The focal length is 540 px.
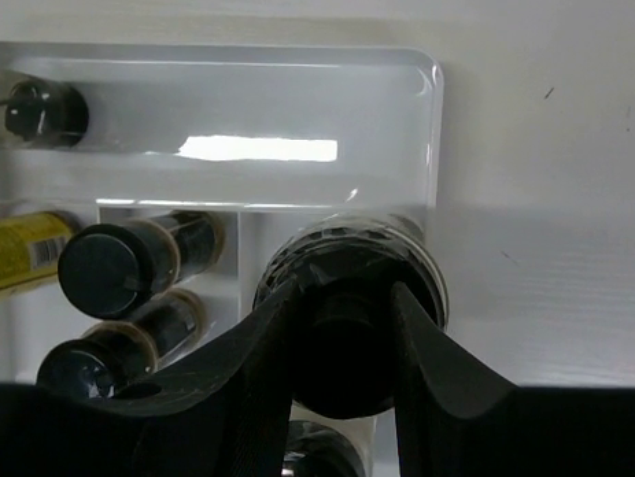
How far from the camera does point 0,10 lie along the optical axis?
0.338m

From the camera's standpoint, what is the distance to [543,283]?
1.024ft

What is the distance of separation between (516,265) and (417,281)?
7.09 inches

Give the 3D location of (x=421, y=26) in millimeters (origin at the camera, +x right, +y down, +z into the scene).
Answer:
(60, -122, 303)

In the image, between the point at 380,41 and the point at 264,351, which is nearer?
the point at 264,351

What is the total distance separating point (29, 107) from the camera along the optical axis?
289 mm

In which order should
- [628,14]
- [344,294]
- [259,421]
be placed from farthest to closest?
[628,14], [344,294], [259,421]

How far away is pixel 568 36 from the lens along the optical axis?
29.1cm

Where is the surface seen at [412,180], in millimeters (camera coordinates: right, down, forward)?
(56, -34, 314)

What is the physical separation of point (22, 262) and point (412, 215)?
209 mm

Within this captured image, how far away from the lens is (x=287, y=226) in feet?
1.076

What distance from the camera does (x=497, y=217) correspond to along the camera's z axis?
0.311 metres

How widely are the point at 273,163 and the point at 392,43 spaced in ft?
0.326

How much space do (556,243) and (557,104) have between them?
8.1 cm

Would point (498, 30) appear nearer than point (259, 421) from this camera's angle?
No

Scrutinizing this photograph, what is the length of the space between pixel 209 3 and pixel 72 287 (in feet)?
0.604

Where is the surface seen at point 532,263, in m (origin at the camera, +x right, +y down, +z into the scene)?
(0.129, 0.015, 0.311)

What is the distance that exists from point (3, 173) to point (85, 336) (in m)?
0.150

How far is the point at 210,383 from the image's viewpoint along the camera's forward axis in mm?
81

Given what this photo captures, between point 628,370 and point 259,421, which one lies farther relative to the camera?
point 628,370

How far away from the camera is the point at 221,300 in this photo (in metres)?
0.340

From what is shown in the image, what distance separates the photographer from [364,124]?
314 mm

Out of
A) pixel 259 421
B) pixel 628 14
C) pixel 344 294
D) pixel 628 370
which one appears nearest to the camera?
pixel 259 421
